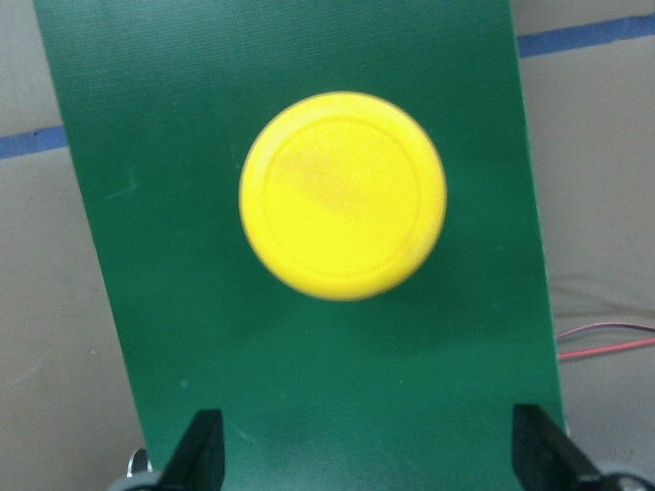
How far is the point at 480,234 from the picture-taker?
16.0 centimetres

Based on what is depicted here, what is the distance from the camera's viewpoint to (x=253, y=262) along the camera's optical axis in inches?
6.39

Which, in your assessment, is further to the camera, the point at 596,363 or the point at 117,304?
the point at 596,363

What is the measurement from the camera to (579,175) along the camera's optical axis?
229 millimetres

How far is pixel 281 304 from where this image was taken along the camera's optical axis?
0.164 m

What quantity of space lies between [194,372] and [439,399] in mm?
87

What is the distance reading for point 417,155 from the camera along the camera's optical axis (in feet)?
0.400

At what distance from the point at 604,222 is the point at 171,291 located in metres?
0.203

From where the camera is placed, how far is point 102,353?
0.244 m

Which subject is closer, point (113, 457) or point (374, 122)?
point (374, 122)

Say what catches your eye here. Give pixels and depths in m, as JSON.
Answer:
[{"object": "belt", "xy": [368, 459], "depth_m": 0.173}]

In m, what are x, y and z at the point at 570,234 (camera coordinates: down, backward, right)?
(-0.005, -0.233, 0.118)

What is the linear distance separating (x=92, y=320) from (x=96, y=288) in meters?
0.017

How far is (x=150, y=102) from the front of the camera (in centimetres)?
15.5

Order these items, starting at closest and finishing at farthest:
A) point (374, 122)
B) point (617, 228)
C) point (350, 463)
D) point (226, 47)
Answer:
1. point (374, 122)
2. point (226, 47)
3. point (350, 463)
4. point (617, 228)

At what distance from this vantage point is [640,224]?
23.2cm

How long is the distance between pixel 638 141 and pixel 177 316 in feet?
0.729

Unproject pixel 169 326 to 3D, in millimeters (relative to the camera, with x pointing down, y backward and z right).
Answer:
(28, -165, -55)
